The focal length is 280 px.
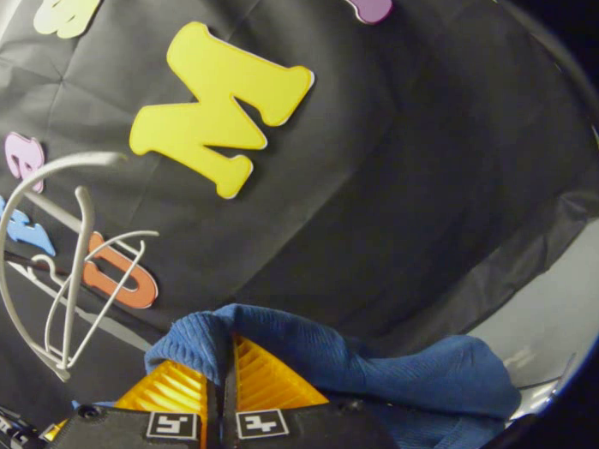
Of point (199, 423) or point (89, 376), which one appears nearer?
point (199, 423)

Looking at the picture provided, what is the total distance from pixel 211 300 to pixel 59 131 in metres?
0.691

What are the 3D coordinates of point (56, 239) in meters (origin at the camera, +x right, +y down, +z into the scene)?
(-0.789, 0.059, 0.654)

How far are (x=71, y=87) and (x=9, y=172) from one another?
46.7 centimetres

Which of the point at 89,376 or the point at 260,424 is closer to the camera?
the point at 260,424

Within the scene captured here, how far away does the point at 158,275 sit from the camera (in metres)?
0.682

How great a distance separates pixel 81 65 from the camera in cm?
40.5

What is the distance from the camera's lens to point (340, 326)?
77.3cm

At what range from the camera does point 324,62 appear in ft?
1.442

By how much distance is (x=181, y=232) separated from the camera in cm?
61.6

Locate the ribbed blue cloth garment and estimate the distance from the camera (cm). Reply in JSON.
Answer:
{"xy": [352, 364], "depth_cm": 14.1}

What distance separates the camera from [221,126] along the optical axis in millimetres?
492

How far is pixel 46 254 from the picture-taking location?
687mm

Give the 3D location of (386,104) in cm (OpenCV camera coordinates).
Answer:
(18.9, -25.8, 48.3)

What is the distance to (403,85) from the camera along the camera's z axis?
18.24 inches

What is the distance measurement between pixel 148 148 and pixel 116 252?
36.1 cm

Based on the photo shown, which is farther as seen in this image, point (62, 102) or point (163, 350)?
point (62, 102)

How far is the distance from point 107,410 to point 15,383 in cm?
161.6
